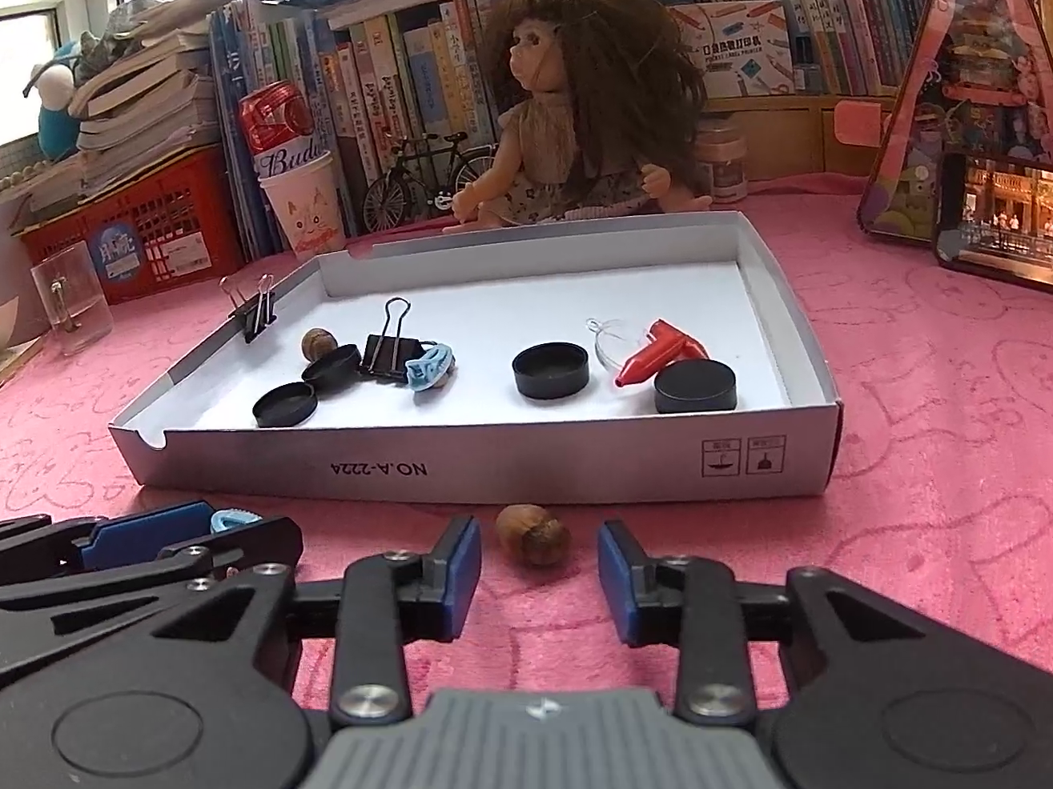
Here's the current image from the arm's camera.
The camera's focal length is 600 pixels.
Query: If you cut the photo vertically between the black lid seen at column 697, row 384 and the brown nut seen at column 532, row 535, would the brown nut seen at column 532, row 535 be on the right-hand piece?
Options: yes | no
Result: no
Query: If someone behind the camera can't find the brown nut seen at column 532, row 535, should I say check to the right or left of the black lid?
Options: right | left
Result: left
